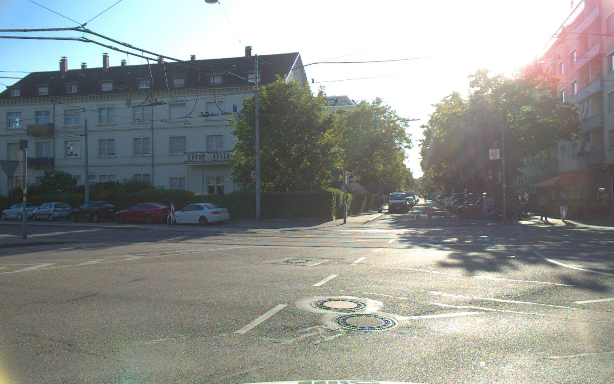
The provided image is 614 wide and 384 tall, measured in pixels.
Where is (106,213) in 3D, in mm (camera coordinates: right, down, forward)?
(-15581, 1794, 39092)

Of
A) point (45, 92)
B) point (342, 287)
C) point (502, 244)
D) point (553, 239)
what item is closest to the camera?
point (342, 287)

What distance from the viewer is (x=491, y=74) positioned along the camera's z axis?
3681 cm

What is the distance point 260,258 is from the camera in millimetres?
12592

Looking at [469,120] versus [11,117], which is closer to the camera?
[469,120]

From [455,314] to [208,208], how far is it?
28.0 meters

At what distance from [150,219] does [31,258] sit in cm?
2281

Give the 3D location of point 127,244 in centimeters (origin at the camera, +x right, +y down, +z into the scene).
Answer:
(-635, 183, 1775)

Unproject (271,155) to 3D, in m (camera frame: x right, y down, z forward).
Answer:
(-3.21, -2.58, 41.28)

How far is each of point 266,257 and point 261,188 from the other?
26.8 meters

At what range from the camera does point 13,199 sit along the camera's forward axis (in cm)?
5038

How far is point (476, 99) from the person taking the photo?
117 feet

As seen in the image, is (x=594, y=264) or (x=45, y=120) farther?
(x=45, y=120)

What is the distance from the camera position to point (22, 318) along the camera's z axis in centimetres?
630

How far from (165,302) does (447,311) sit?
151 inches

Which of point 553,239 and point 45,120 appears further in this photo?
point 45,120

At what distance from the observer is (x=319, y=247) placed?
1551 centimetres

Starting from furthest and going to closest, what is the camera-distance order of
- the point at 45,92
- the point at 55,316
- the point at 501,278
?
the point at 45,92 > the point at 501,278 > the point at 55,316

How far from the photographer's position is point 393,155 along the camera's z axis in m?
70.3

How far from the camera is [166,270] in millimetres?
10263

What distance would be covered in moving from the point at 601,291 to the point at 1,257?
14.4m

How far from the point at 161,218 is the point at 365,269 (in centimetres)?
2764

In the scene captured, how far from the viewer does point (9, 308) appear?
6827mm
